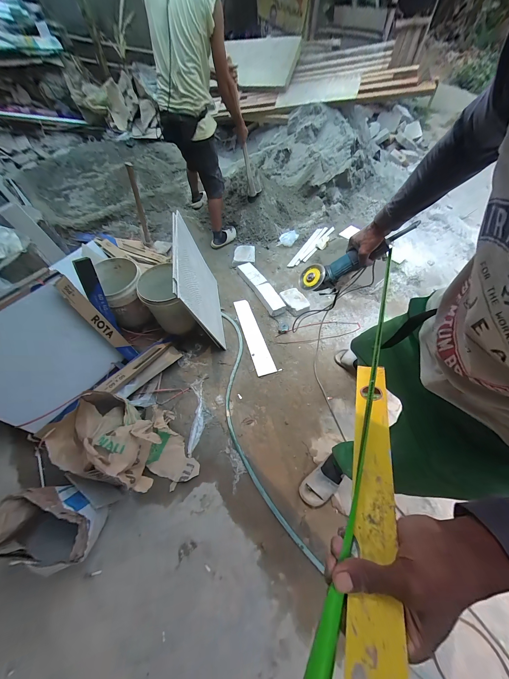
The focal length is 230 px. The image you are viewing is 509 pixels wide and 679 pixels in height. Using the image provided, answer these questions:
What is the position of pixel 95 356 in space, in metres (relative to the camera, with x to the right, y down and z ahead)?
(-0.891, 0.093, 1.313)

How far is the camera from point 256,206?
2.227 metres

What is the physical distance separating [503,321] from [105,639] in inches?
61.34

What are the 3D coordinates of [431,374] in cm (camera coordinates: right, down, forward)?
(34.5, 6.8, 45.5)

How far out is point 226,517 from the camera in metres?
1.044

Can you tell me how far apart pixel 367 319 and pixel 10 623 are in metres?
2.330

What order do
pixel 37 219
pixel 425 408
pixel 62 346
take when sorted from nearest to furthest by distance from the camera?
pixel 425 408
pixel 62 346
pixel 37 219

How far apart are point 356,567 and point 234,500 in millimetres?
1015

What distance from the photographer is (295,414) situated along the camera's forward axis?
1.295m

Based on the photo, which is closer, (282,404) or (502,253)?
(502,253)

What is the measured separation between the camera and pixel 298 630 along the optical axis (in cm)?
83.6

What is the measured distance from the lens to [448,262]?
2.045 metres

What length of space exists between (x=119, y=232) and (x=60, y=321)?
4.429 feet

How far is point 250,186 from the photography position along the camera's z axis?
2.145 m

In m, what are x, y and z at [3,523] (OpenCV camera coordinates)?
(-0.922, 0.676, 0.860)

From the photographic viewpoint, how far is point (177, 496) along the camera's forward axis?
3.569ft

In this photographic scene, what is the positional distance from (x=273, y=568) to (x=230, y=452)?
1.548 feet

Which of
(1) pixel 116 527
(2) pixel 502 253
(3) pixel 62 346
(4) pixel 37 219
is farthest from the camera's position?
(4) pixel 37 219

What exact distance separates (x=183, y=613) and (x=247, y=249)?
2.138 meters

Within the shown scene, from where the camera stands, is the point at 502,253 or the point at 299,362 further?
the point at 299,362

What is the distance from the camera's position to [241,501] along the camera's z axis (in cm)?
107.1

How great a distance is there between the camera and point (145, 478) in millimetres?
942

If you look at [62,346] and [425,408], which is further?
[62,346]
